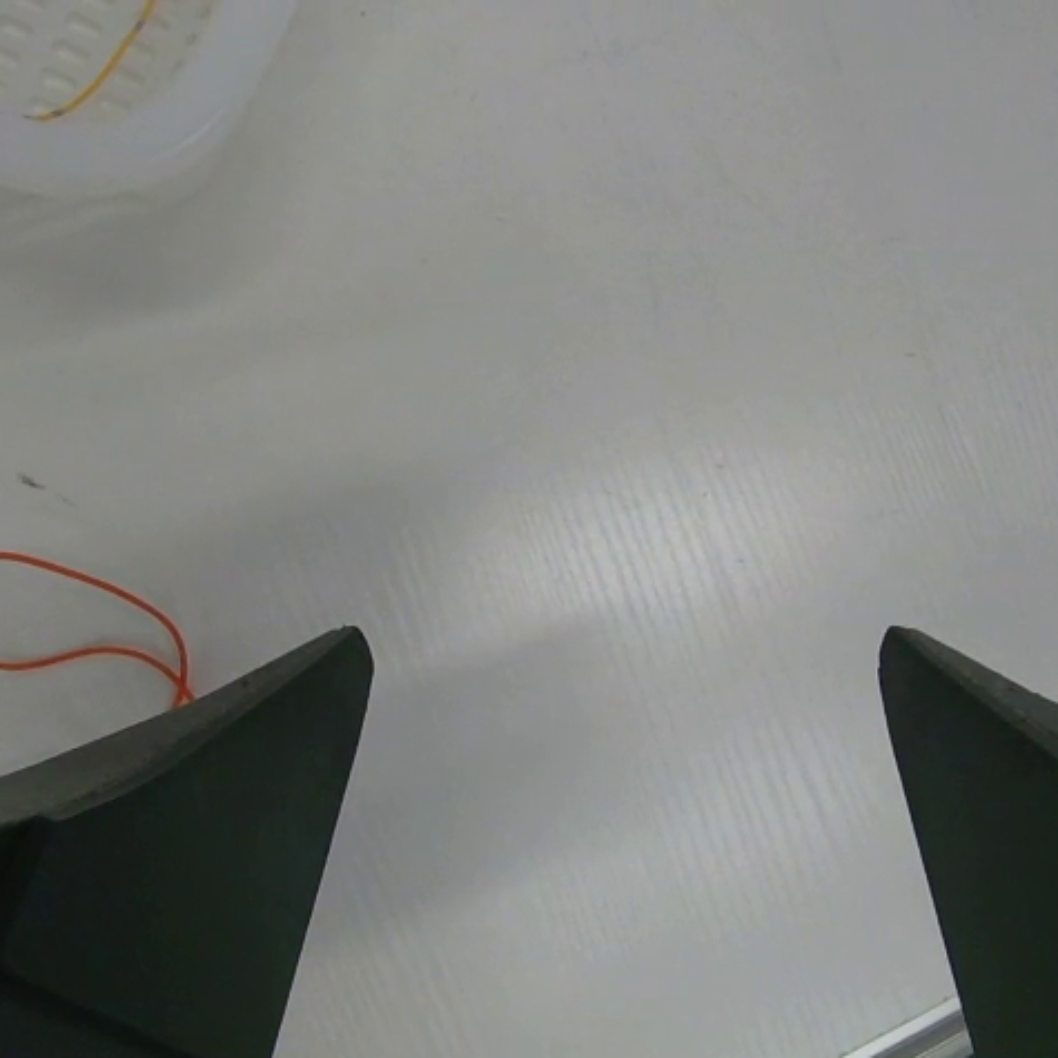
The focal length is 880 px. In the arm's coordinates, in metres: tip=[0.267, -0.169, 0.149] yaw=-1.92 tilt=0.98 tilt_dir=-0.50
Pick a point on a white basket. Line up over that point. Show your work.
White basket: at (177, 94)
Going straight down, the gripper lands at: (538, 634)
Gap right in the image: about -0.083 m
Gap up in the image: about 0.108 m
Image right, in the arm's axes = (cos(yaw), sin(yaw)) = (cos(-1.92), sin(-1.92)) = (-0.342, -0.940)
Image up, in the arm's axes = (-sin(yaw), cos(yaw)) = (0.940, -0.342)
Move = gap right * image right + gap up * image up = -0.083 * (-0.342, -0.940) + 0.108 * (0.940, -0.342) = (0.130, 0.041) m
New position = tip + move = (0.267, -0.169) + (0.130, 0.041) = (0.397, -0.128) m
Distance to move = sqrt(0.130^2 + 0.041^2) = 0.136 m
Already lined up (within 0.02 m)? 0.136 >= 0.02, so no
